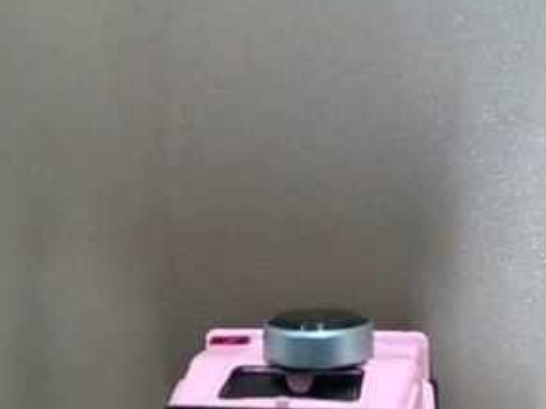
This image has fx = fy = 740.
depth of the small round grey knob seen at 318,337 12.9 cm.
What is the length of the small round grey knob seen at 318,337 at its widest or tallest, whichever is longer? 1.9 cm.
